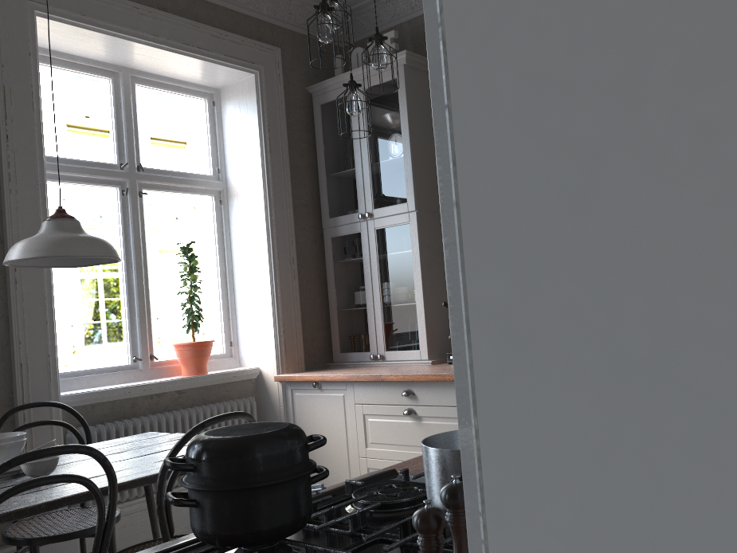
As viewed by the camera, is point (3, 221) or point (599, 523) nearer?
point (599, 523)

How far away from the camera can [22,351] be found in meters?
3.32

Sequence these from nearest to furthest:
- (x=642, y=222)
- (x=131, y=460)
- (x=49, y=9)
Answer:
(x=642, y=222), (x=131, y=460), (x=49, y=9)

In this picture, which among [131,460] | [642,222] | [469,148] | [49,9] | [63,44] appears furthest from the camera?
[63,44]

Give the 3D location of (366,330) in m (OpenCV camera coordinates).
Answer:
(-0.01, 0.35, 4.55)

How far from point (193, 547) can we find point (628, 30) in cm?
88

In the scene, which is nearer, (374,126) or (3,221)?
(3,221)

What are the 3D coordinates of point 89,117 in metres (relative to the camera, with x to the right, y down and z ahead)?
(-3.06, -1.75, 7.97)

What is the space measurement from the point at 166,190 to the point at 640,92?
436 cm

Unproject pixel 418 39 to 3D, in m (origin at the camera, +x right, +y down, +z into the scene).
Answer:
(0.34, -1.59, 4.74)

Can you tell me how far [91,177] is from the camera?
4.09 meters

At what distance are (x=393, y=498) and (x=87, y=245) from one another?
1707 millimetres

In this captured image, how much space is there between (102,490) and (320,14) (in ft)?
6.38

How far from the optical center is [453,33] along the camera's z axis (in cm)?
41

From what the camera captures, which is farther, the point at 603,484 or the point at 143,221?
the point at 143,221

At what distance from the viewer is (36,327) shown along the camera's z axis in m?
3.37

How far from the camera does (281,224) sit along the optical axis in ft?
15.0

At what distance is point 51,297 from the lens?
3441 mm

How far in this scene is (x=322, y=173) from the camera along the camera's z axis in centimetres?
478

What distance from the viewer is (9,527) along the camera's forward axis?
290 cm

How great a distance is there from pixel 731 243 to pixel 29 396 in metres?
3.50

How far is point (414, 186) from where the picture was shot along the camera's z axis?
14.0ft

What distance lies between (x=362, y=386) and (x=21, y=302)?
1754mm
